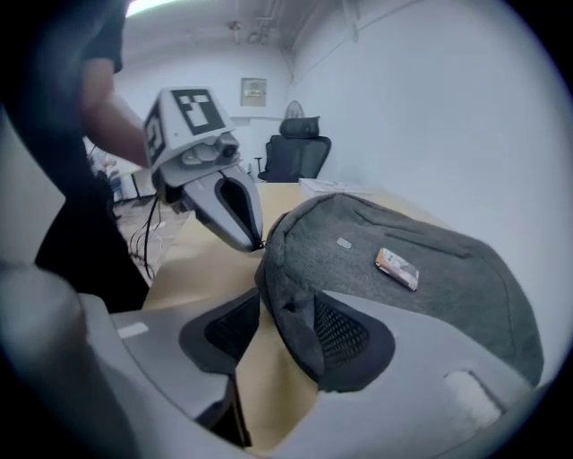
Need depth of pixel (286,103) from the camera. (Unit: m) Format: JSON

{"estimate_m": 1.92}

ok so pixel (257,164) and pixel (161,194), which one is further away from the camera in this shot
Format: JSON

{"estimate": "pixel (257,164)"}

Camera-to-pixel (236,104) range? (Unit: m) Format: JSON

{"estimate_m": 1.76}

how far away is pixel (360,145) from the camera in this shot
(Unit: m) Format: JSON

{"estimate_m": 0.89}

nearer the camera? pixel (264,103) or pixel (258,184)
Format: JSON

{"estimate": "pixel (258,184)"}

